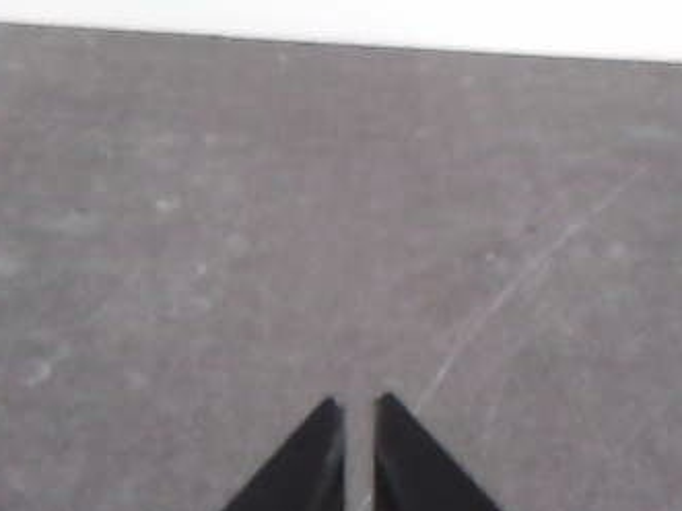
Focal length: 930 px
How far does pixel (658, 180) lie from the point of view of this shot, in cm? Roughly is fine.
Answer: Estimated at 55 cm.
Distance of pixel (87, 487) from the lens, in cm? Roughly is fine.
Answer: It's about 31 cm away.
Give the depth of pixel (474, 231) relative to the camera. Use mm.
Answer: I'd estimate 473 mm.
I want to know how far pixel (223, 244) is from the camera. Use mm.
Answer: Maybe 443 mm.
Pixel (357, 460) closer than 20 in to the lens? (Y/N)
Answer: Y
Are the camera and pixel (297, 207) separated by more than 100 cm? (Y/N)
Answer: N
